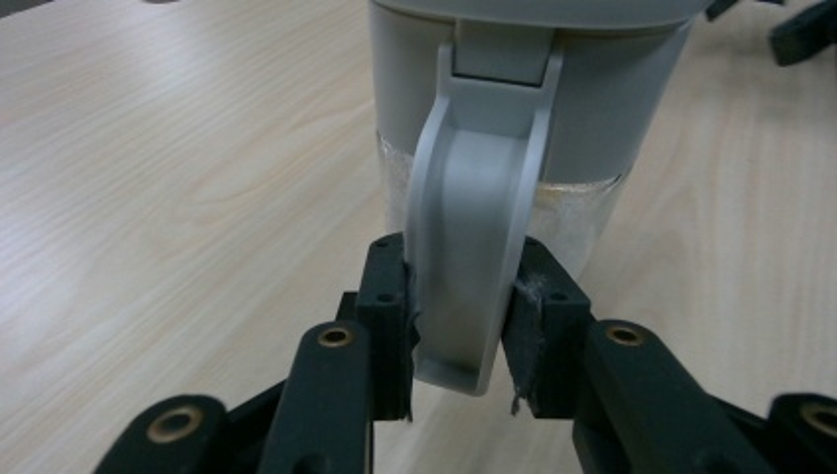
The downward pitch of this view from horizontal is 48°.
